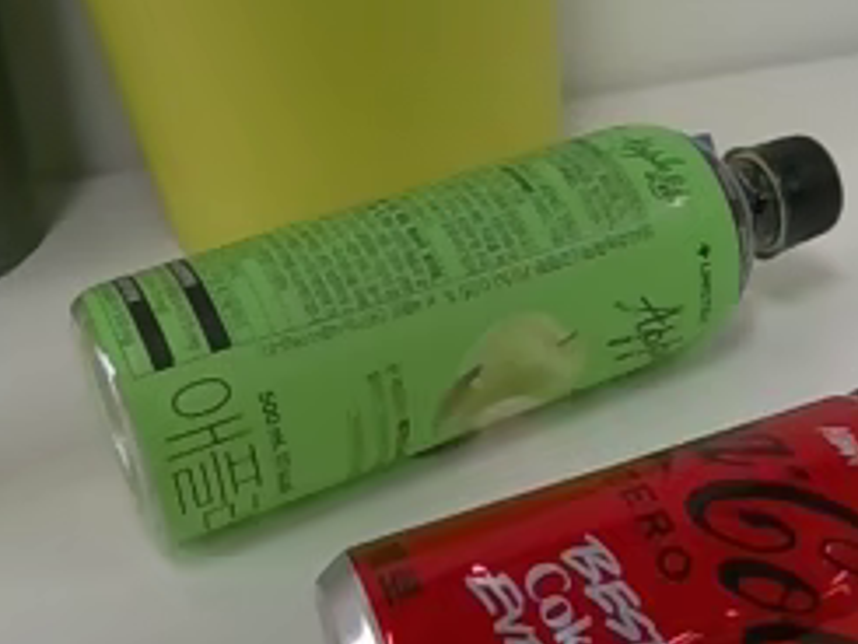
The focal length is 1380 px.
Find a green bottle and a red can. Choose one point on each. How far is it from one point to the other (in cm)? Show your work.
Green bottle: at (215, 393), depth: about 30.2 cm
Red can: at (593, 642), depth: about 20.8 cm
Offset across the image: about 8.6 cm
Depth offset = 30.2 - 20.8 = 9.4 cm
Total distance = sqrt(offset across the image^2 + depth offset^2) = sqrt(8.6^2 + 9.4^2) = 12.7 cm
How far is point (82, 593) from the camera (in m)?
0.322
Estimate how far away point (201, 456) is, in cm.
30.4
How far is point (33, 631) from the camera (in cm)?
31.0
